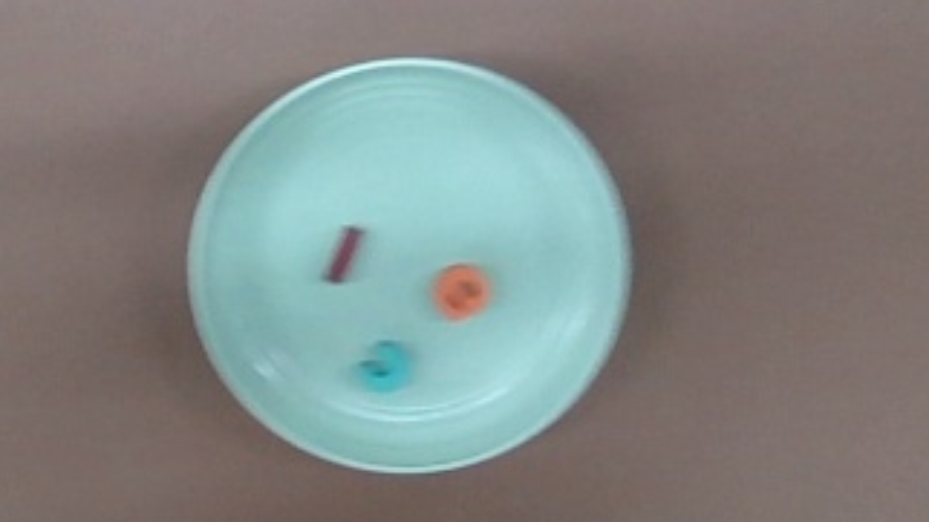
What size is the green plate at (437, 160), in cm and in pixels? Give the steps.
Actual span ~ 20.0 cm
Opposite edges: (188, 266), (630, 266)
Apparent span = 630 - 188 = 442 px
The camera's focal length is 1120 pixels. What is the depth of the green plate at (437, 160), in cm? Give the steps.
Distance from the camera = focal length * actual span / apparent span = 1120 * 20.0 / 442 = 50.7 cm
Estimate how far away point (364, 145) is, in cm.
51.5
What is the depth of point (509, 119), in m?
0.506
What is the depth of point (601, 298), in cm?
51.4
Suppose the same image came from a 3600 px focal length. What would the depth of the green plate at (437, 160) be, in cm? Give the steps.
Distance from the camera = focal length * actual span / apparent span = 3600 * 20.0 / 442 = 162.9 cm
